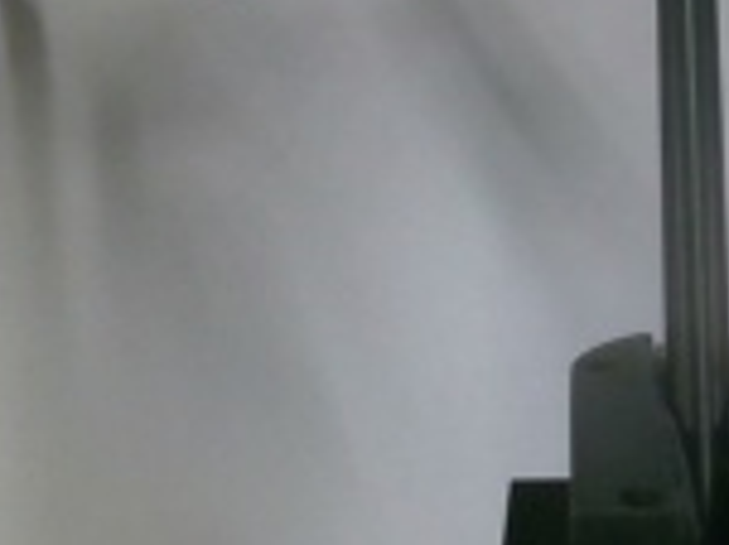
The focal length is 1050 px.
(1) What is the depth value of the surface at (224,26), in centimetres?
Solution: About 33.5 cm
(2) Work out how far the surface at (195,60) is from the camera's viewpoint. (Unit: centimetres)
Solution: About 32.7 cm
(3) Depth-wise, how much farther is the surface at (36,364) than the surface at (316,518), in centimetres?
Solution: About 5.7 cm
